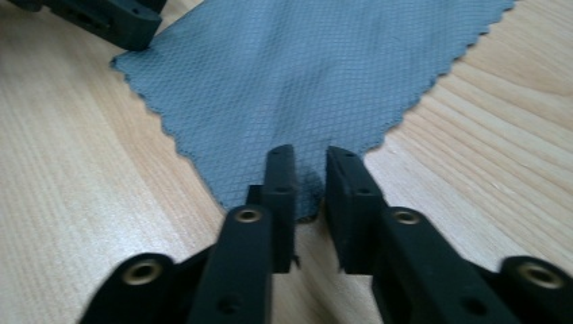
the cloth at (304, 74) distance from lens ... 141 mm
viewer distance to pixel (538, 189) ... 111 mm
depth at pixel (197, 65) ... 146 mm
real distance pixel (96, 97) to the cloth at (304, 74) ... 99 mm
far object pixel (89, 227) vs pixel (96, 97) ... Pixel (96, 97)
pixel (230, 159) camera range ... 120 mm
